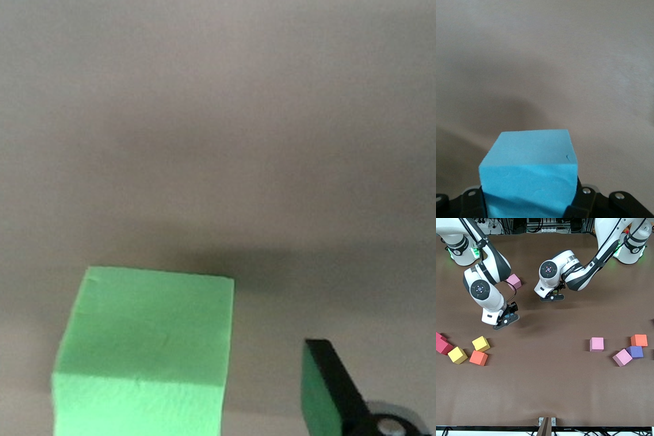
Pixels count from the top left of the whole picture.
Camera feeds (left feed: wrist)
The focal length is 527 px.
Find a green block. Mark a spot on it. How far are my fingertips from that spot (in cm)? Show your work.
Where the fingertips would meet: pixel (148, 365), depth ≈ 16.4 cm
Green block: pixel (145, 373), depth ≈ 17.0 cm
Forward = object depth - fingertip depth = 17.0 - 16.4 = 0.6 cm
Right of the fingertips ≈ -0.1 cm
Down from the fingertips ≈ 0.5 cm
Straight-line distance = √(forward² + right² + down²) = √(0.6² + (-0.1)² + 0.5²) = 0.8 cm
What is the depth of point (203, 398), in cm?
16.8
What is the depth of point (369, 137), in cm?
18.4
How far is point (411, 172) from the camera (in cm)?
18.9
